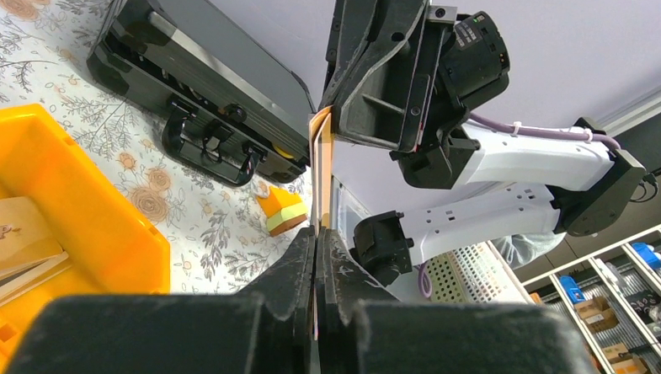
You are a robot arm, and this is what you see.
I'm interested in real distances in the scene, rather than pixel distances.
[INFO] pixel (x=199, y=309)–pixel (x=488, y=261) distance: 34 inches.
[INFO] shallower of pixel (x=258, y=185) and pixel (x=392, y=53): Pixel (x=392, y=53).
[INFO] pixel (x=109, y=91) depth estimate: 17 inches.
[INFO] pixel (x=488, y=261) distance to camera: 32 inches.
[INFO] distance camera to pixel (x=223, y=8): 25 inches.
